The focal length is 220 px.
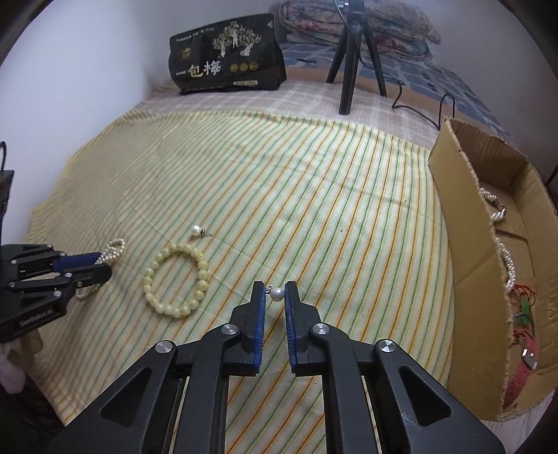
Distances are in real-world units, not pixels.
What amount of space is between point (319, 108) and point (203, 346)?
1.018 feet

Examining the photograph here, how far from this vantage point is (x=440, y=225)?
0.149 metres

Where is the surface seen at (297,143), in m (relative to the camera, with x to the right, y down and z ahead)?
(0.025, -0.096, 0.217)

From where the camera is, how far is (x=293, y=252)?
15.2 centimetres

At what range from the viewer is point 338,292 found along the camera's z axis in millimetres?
133

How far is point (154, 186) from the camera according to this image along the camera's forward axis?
208 millimetres

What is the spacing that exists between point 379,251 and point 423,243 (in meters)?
0.043

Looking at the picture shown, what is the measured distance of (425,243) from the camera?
14.3 cm

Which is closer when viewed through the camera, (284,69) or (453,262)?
(453,262)

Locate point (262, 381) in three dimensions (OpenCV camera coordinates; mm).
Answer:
(-8, 91, 109)

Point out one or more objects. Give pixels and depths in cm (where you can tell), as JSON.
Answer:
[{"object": "yellow bead bracelet", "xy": [176, 279]}, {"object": "black snack bag", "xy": [227, 56], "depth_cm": 28.7}, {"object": "open cardboard box", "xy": [464, 224]}, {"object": "tripod", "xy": [352, 56], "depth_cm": 21.7}]

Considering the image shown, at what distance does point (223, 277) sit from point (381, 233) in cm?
12.3

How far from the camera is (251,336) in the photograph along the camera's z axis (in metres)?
0.076

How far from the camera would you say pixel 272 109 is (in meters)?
0.270

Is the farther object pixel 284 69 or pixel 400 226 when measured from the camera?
pixel 284 69

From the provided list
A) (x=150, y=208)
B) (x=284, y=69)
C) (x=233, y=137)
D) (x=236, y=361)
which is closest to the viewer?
(x=236, y=361)

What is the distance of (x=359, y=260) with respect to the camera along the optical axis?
0.470 feet

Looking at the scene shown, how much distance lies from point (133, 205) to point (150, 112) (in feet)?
0.841
